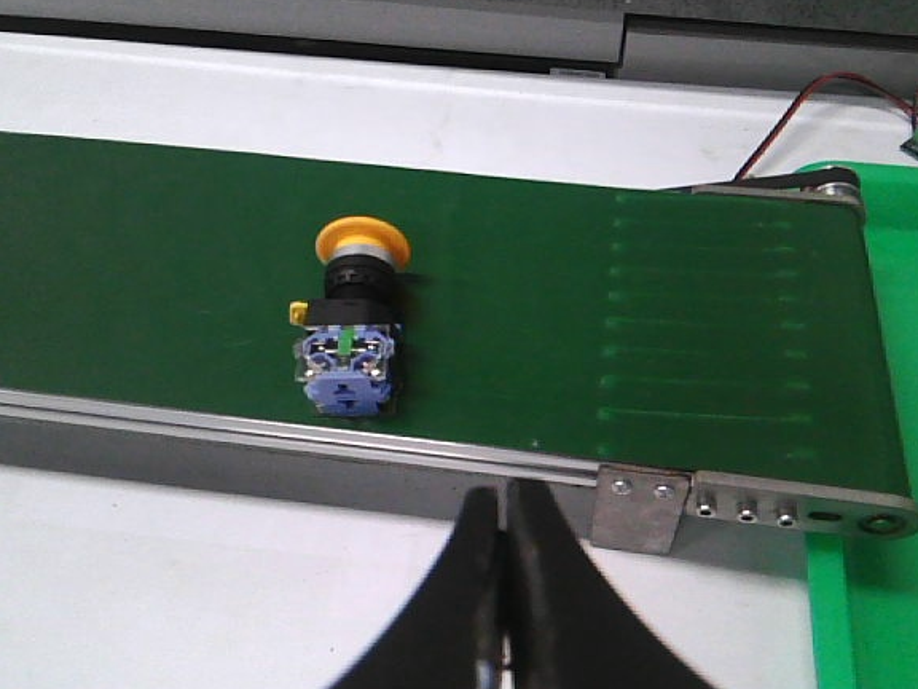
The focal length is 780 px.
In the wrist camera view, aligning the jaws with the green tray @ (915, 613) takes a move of 160 millimeters to the right and 144 millimeters down.
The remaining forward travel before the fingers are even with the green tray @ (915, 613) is 159 millimeters.
